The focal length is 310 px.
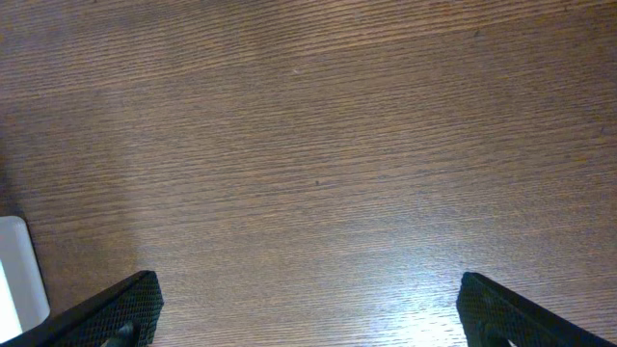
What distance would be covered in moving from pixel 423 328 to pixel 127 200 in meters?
0.236

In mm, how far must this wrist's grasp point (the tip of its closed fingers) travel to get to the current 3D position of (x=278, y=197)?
129

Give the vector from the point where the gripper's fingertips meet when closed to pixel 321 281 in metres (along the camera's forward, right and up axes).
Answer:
(0.132, 0.012, -0.045)

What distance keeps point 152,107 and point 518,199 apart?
10.30 inches

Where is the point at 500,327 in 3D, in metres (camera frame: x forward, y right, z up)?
(0.074, 0.047, -0.037)

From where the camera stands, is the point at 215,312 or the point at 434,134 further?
the point at 215,312

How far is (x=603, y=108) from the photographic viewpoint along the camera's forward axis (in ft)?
0.671

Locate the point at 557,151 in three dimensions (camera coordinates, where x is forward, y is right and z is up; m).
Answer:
(0.209, 0.170, 0.014)

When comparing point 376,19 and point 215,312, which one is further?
point 215,312

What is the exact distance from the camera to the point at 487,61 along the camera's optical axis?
0.204 m

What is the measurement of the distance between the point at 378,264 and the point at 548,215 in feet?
0.398

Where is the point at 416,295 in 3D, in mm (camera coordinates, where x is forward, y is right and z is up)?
(225, 80, -89)

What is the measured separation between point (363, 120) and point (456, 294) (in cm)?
14.1

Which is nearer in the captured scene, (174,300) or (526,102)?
(526,102)

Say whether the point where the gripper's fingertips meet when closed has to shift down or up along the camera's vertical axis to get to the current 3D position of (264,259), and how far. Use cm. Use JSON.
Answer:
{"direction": "down", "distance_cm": 2.9}

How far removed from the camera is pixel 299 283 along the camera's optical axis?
228 mm

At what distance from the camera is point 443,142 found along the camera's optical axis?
0.694 ft

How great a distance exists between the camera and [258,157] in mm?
219

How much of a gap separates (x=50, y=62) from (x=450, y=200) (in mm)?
297

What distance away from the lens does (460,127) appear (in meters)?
0.210

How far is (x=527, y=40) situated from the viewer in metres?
0.202

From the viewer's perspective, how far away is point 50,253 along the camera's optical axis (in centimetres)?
23.5

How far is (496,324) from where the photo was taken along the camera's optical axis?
0.076 m

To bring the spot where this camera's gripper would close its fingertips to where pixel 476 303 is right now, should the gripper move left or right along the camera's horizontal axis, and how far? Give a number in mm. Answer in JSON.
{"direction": "right", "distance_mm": 47}

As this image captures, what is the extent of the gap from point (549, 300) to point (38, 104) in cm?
39.2
